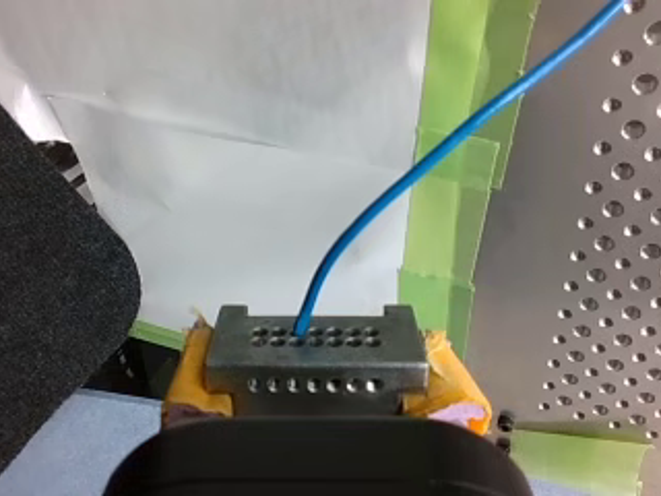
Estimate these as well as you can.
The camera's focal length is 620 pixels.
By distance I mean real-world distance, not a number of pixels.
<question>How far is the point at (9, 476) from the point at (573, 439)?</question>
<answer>479 mm</answer>
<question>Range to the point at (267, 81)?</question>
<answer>326 mm</answer>
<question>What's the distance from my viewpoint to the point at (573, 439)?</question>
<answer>396 mm</answer>
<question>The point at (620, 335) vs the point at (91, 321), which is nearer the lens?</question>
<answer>the point at (620, 335)</answer>
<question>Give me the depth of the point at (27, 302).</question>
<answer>441 mm</answer>
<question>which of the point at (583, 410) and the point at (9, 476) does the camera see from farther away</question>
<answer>the point at (9, 476)</answer>
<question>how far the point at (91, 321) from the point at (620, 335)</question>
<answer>362 mm</answer>
